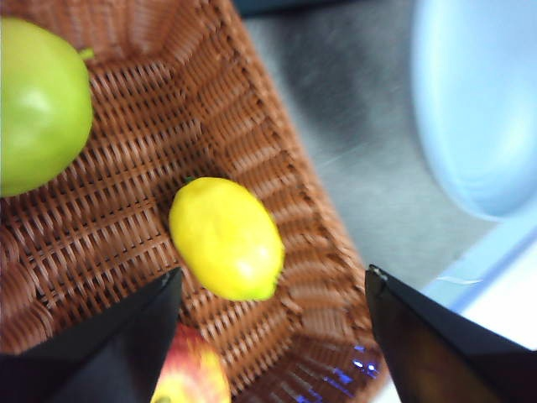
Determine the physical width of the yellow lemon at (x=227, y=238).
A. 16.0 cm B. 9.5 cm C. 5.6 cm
C
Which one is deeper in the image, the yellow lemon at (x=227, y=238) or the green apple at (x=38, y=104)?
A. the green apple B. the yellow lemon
B
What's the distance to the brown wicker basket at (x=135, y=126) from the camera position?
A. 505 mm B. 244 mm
B
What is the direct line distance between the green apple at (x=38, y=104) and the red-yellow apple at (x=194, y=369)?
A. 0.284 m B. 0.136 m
B
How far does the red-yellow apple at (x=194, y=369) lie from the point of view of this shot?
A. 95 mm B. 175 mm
B
